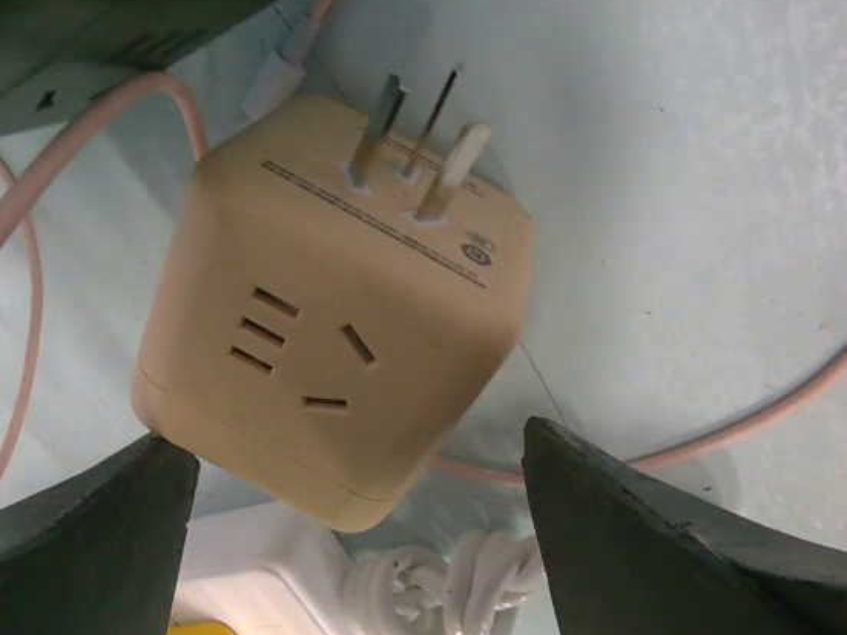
**Question:** Ignoring the half of the frame that the white power strip is in, which half remains to look at, left or right?
**Answer:** right

**Question:** If a sonar at the camera pinged, whose echo would come back last, the white power strip or the tan cube adapter?
**Answer:** the white power strip

**Question:** With fake shallow focus locked on the nearest part of the scene, which of the white power strip or the tan cube adapter would look softer?
**Answer:** the white power strip

**Question:** Scanning the photo from top to bottom, do you reach the white power strip before the tan cube adapter?
**Answer:** no

